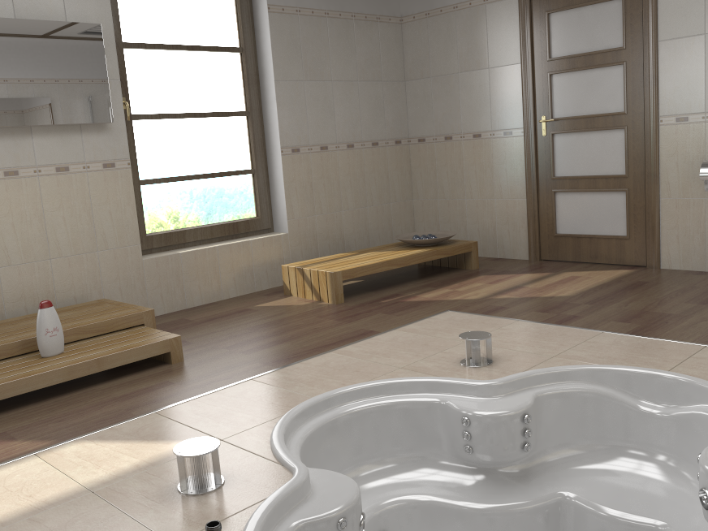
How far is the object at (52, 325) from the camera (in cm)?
352.4
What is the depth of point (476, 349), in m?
3.269
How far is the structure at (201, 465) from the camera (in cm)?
231.3
